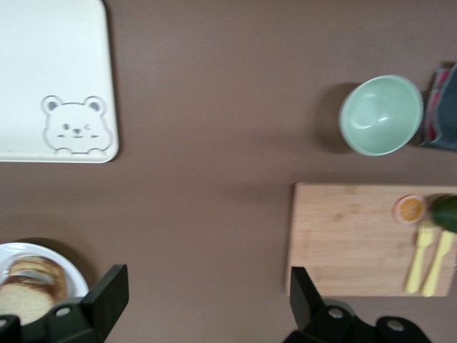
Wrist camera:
How much reach is still needed along the approach axis to get level with the wooden cutting board at (348, 241)? (in mm) Reply in plain English.
About 348 millimetres, forward only.
Is the wooden cutting board at (348, 241) right of the gripper or left of it? Reply in plain English.
I'd say right.
